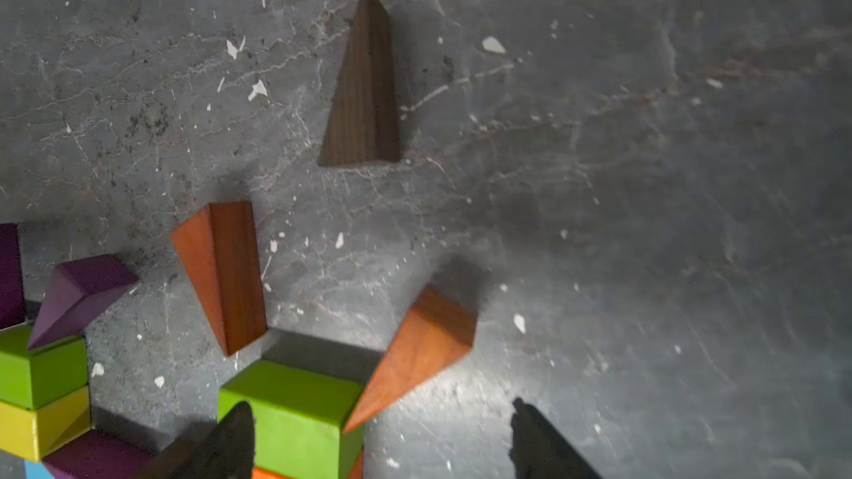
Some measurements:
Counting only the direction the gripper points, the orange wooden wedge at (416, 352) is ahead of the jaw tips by 3.6 cm.
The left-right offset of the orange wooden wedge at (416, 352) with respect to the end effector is 0.9 cm right.
